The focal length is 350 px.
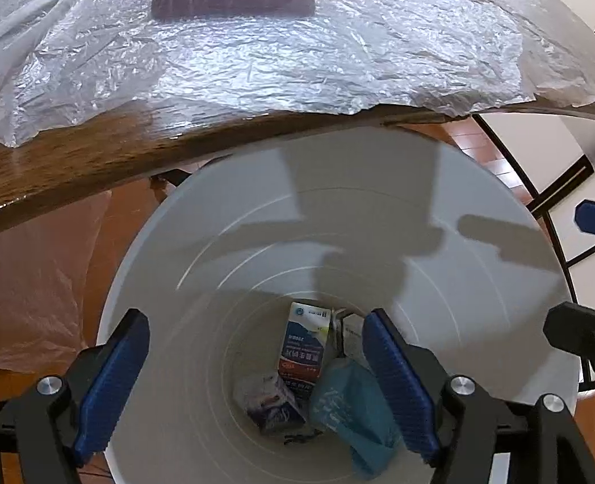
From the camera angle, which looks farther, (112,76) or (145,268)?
(145,268)

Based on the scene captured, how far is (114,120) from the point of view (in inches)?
3.04

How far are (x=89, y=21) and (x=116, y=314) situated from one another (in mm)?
122

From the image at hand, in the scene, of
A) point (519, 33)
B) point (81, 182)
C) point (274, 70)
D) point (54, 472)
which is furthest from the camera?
point (519, 33)

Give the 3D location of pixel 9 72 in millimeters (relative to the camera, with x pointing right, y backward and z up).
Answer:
(-97, -79, 59)

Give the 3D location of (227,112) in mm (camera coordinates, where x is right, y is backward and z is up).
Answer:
(-17, -83, 33)

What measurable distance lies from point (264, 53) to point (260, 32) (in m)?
0.013

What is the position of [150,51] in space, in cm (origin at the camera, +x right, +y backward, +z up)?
(-4.4, -9.0, 5.9)

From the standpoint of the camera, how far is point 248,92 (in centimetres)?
8.7

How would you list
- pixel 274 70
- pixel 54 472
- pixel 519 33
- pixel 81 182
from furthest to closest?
pixel 519 33 → pixel 274 70 → pixel 81 182 → pixel 54 472

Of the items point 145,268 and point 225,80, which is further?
point 145,268

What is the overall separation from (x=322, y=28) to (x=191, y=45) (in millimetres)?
47

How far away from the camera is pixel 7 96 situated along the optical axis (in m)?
0.074

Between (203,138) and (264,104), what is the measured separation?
19mm

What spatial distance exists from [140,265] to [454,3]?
0.701ft

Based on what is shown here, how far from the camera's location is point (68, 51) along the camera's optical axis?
0.281 ft

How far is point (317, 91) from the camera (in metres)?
0.092

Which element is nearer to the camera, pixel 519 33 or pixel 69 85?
pixel 69 85

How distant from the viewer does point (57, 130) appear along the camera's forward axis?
0.073 metres

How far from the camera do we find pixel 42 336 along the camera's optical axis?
34.8cm

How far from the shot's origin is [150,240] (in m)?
0.149

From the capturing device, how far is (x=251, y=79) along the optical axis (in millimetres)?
90
